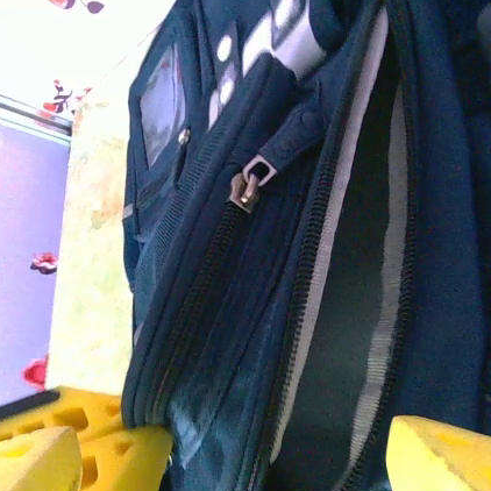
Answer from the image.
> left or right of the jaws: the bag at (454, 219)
right
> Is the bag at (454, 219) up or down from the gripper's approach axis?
up
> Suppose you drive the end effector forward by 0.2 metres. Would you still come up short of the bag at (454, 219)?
no
